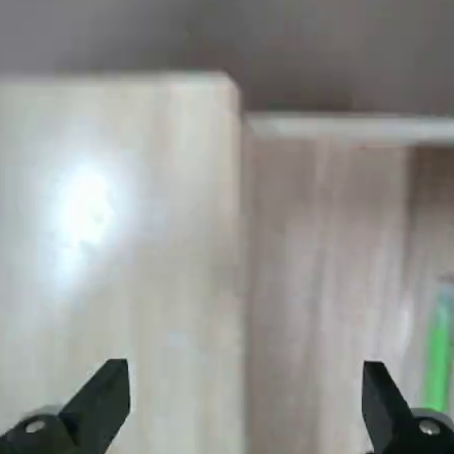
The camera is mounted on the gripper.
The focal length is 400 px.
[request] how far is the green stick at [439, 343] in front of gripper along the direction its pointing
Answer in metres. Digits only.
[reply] 0.163
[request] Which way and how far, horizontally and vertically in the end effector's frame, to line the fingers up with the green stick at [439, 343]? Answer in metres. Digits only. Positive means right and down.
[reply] 0.144, 0.057
